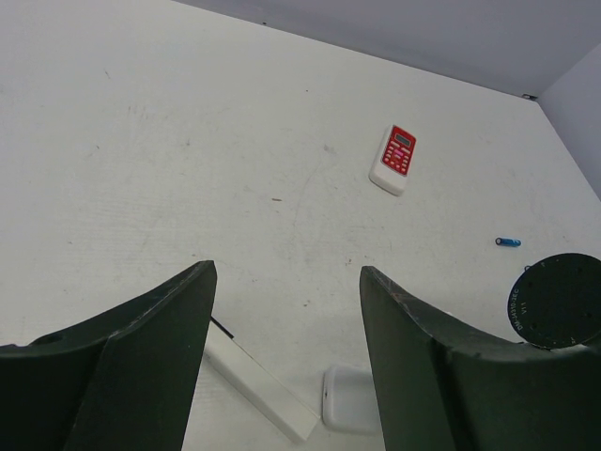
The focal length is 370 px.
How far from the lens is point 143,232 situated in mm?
360

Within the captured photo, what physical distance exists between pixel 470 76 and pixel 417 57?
15.5 centimetres

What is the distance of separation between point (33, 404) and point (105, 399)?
1.6 centimetres

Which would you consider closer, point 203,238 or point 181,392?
point 181,392

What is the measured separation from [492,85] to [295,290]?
75.9cm

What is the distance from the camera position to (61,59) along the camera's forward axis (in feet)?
1.39

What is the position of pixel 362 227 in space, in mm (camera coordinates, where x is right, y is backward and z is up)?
(80, -468, 2)

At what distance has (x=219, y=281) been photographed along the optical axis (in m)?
0.36

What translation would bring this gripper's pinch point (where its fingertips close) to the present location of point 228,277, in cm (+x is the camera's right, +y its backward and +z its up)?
(-6.5, -22.2, -3.1)

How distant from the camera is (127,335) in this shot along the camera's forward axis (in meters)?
0.08

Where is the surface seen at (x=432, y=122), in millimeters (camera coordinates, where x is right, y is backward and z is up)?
(237, -650, 189)

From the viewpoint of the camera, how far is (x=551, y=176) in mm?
716

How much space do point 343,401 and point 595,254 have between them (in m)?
0.57

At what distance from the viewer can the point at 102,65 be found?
1.450 feet

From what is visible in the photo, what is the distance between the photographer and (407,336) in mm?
84

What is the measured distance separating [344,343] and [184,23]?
0.49m

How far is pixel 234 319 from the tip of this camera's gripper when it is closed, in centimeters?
22.1

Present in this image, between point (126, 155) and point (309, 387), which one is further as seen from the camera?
point (126, 155)

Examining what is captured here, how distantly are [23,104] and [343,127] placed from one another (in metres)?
0.39

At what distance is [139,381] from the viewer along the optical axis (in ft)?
0.27

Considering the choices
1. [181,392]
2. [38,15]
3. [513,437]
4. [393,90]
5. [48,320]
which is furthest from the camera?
[393,90]

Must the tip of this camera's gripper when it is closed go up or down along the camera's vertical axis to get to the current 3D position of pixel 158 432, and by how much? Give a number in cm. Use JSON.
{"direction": "down", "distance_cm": 3.5}

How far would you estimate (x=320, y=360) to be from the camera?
364 millimetres

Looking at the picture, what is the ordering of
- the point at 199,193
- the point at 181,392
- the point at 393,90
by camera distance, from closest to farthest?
the point at 181,392
the point at 199,193
the point at 393,90

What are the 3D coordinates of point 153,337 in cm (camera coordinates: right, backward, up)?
(-3.6, -9.1, -2.7)

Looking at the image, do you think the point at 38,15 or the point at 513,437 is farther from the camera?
the point at 38,15

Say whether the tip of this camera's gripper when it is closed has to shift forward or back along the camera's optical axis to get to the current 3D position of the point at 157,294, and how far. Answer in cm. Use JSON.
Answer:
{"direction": "back", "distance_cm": 4.3}
